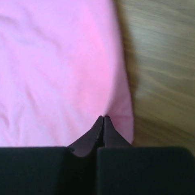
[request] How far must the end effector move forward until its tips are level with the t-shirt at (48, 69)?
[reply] 0.081 metres
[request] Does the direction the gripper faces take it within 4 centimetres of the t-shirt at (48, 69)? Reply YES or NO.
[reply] NO
